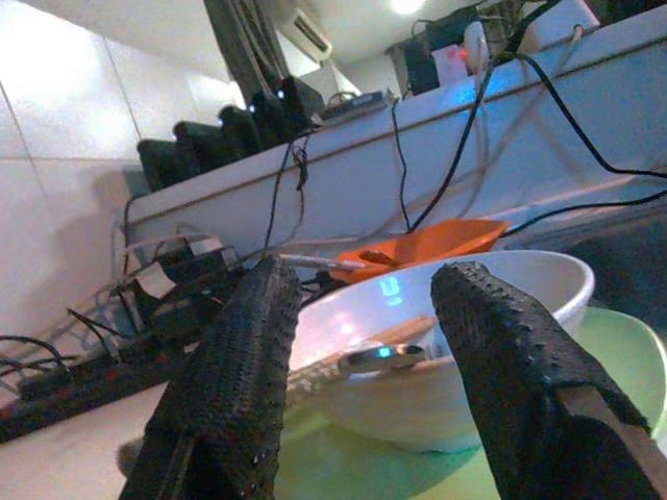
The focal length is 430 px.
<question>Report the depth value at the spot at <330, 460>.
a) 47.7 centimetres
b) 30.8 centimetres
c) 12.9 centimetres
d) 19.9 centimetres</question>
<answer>d</answer>
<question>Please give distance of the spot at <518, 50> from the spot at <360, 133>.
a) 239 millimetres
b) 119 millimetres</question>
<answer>a</answer>
